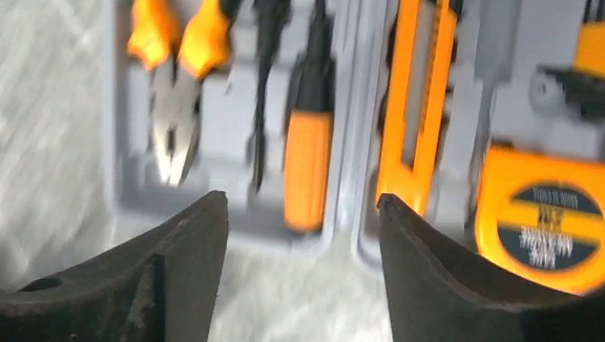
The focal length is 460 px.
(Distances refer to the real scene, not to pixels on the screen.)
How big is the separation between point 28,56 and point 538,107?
265 millimetres

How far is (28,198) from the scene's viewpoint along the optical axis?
28.1 centimetres

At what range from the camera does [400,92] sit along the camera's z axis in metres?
0.190

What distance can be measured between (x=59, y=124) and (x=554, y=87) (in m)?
0.256

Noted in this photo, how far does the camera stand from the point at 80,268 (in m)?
0.088

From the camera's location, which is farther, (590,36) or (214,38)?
(214,38)

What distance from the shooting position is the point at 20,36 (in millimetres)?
254

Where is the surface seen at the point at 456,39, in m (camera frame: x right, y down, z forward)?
(0.065, -0.056, 0.188)

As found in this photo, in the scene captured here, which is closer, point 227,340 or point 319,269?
point 319,269

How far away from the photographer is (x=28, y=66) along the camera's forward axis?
25.8 cm

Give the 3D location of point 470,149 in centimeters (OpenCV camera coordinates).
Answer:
(7.3, -0.9, 19.6)

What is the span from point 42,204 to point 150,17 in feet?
0.471

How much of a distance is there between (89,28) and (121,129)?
6.1cm

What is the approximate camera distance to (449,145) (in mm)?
196

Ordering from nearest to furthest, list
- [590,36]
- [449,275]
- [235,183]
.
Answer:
[449,275] → [590,36] → [235,183]

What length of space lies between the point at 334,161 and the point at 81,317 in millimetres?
152

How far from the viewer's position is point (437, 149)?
19.8 cm

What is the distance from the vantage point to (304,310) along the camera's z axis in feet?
0.831

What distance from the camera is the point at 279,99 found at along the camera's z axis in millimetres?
209

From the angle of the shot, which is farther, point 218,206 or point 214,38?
point 214,38

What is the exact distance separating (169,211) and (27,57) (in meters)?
0.120

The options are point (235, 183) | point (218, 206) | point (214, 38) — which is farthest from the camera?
point (235, 183)

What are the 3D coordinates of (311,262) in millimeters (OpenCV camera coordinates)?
(5, 49, 246)
